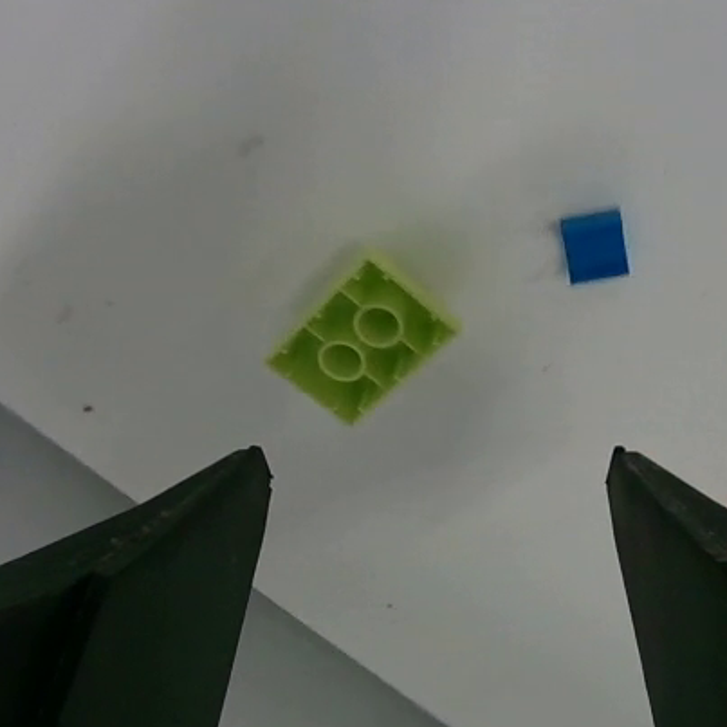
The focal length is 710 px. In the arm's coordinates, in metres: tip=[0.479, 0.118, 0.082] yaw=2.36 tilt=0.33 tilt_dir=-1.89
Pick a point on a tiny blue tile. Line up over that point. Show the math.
Tiny blue tile: at (594, 244)
Where the gripper would land: (479, 316)
Gap right in the image ~ 0.031 m
Gap up in the image ~ 0.026 m
Image right, in the arm's axes = (cos(yaw), sin(yaw)) = (cos(2.36), sin(2.36)) = (-0.710, 0.704)
Image up, in the arm's axes = (-sin(yaw), cos(yaw)) = (-0.704, -0.710)
Move = gap right * image right + gap up * image up = 0.031 * (-0.710, 0.704) + 0.026 * (-0.704, -0.710) = (-0.040, 0.003) m
Goal = tip + move = (0.479, 0.118) + (-0.040, 0.003) = (0.439, 0.121) m
Length of the move = sqrt((-0.040)**2 + 0.003**2) = 0.040 m
Lined up already (within 0.02 m)? 0.040 >= 0.02, so no
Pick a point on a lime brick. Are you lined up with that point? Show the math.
Lime brick: at (363, 340)
Where the gripper would land: (479, 316)
Gap right in the image ~ -0.028 m
Gap up in the image ~ 0.004 m
Image right, in the arm's axes = (cos(yaw), sin(yaw)) = (cos(2.36), sin(2.36)) = (-0.710, 0.704)
Image up, in the arm's axes = (-sin(yaw), cos(yaw)) = (-0.704, -0.710)
Move = gap right * image right + gap up * image up = -0.028 * (-0.710, 0.704) + 0.004 * (-0.704, -0.710) = (0.017, -0.023) m
Goal = tip + move = (0.479, 0.118) + (0.017, -0.023) = (0.496, 0.095) m
Length of the move = sqrt(0.017**2 + (-0.023)**2) = 0.029 m
Lined up (within 0.02 m)? 0.029 >= 0.02, so no
